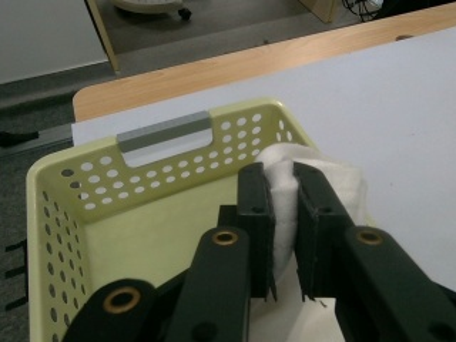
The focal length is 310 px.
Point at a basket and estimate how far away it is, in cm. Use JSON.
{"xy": [120, 217], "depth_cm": 29.4}
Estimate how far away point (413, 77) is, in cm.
43.9
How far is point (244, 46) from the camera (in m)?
1.51
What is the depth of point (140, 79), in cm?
45.3
